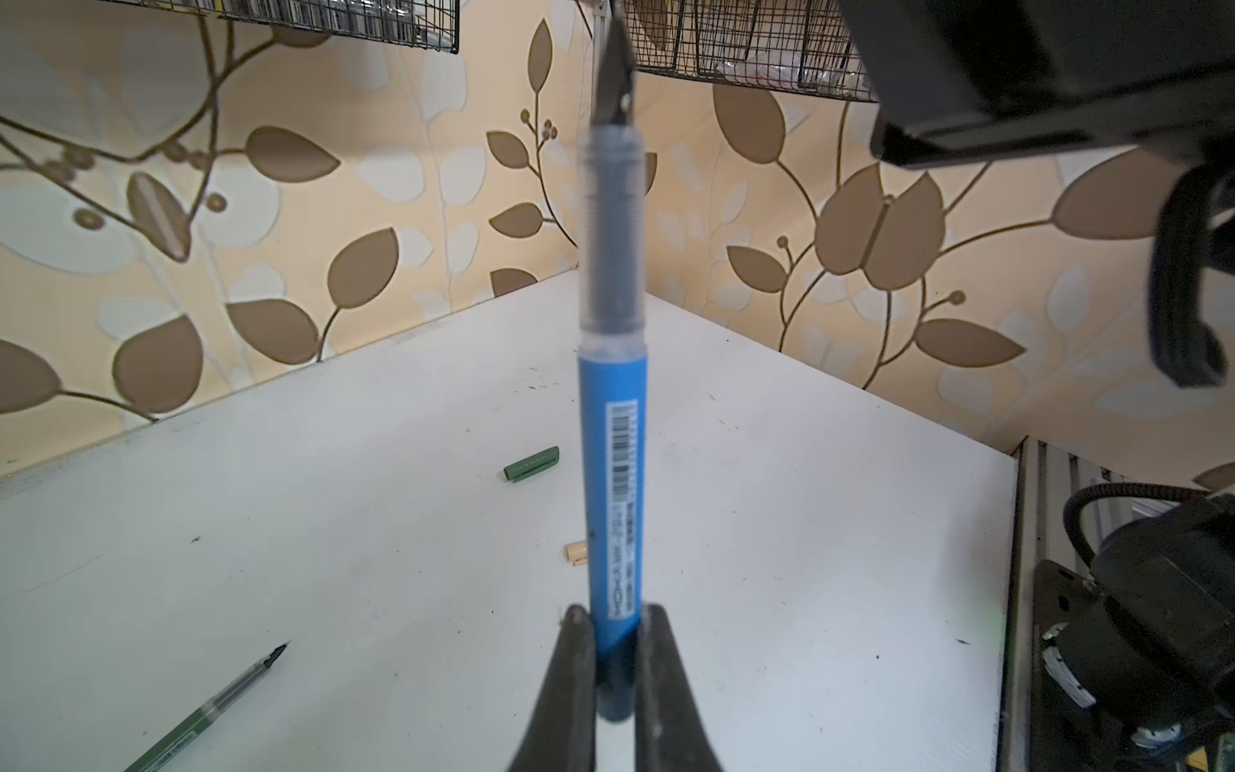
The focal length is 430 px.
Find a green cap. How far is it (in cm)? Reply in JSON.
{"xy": [532, 464], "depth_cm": 42.2}
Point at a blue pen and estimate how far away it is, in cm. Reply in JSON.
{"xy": [612, 435], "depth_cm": 7.1}
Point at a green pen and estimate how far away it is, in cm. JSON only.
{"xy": [207, 709], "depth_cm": 25.5}
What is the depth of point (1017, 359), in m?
0.518
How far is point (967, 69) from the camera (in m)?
0.068
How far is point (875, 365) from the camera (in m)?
0.626
